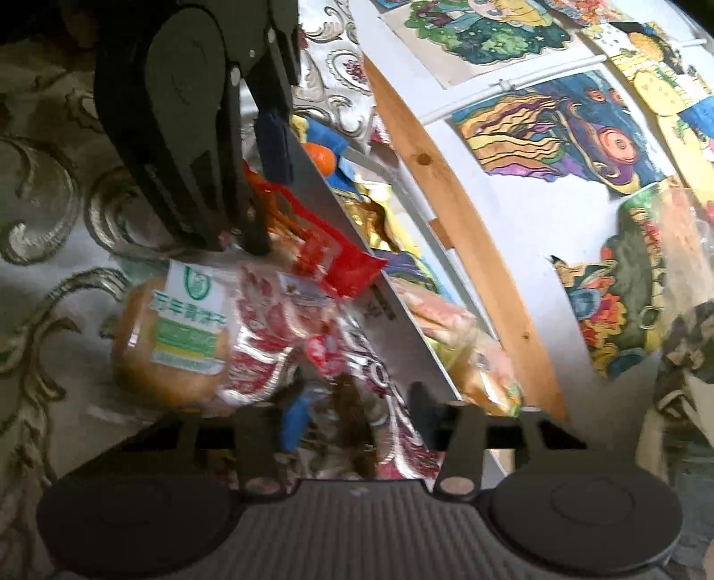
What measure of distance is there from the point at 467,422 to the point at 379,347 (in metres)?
0.118

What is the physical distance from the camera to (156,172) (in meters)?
0.073

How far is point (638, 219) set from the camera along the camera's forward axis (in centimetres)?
39.8

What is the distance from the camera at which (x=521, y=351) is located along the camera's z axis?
0.405 meters

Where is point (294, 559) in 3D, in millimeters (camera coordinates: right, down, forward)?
(-10, 37, 38)

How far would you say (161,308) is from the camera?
0.099 meters

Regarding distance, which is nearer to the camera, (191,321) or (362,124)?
(191,321)

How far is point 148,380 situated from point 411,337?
14.0cm

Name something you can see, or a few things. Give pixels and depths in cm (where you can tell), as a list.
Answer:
- green label (178, 338): 10.1 cm
- red packet (321, 241)
- red label (330, 352): 16.9 cm

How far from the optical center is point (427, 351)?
186 millimetres

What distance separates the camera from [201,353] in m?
0.108

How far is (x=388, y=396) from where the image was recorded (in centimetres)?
18.5

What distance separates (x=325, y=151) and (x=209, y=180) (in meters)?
0.172

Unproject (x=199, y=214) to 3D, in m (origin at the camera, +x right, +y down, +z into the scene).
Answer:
(-0.049, -0.029, 0.090)

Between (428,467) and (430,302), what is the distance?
10.3 centimetres

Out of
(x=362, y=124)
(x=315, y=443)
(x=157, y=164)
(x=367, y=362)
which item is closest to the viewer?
(x=157, y=164)

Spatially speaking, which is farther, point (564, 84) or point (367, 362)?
point (564, 84)

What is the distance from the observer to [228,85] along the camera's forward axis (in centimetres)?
8.4
